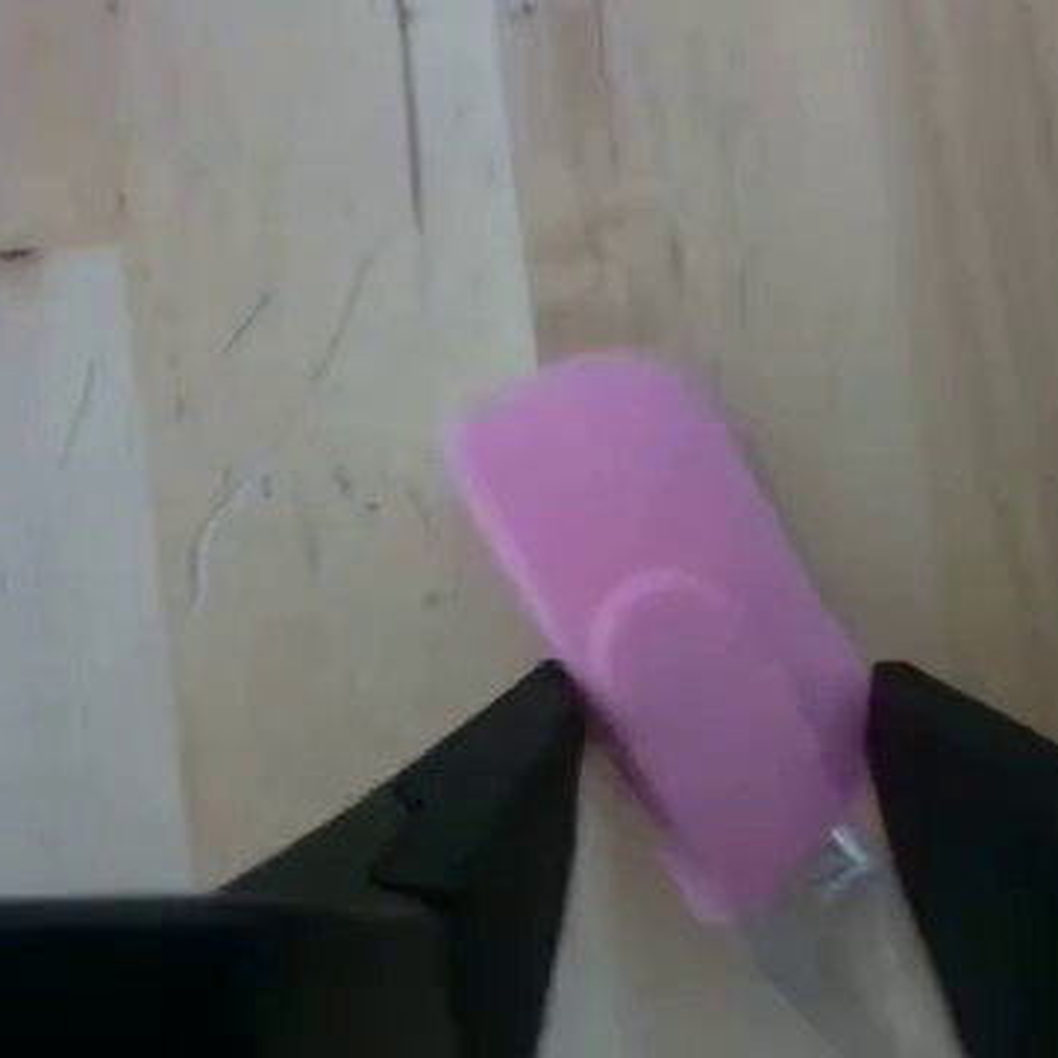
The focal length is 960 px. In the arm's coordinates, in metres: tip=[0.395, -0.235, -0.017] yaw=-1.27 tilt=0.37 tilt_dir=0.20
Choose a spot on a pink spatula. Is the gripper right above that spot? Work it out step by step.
Pink spatula: at (648, 603)
Spot straight below the gripper: (728, 703)
Gap right in the picture ≈ -0.010 m
Gap up in the picture ≈ 0.011 m
Picture right, in the arm's axes = (cos(yaw), sin(yaw)) = (cos(-1.27), sin(-1.27)) = (0.296, -0.955)
Picture up, in the arm's axes = (-sin(yaw), cos(yaw)) = (0.955, 0.296)
Move = gap right × picture right + gap up × picture up = -0.010 × (0.296, -0.955) + 0.011 × (0.955, 0.296) = (0.008, 0.013) m
Target = tip + move = (0.395, -0.235) + (0.008, 0.013) = (0.403, -0.222) m
Distance to move = √(0.008² + 0.013²) = 0.015 m
Lined up (within 0.02 m)? 0.015 < 0.02, so yes
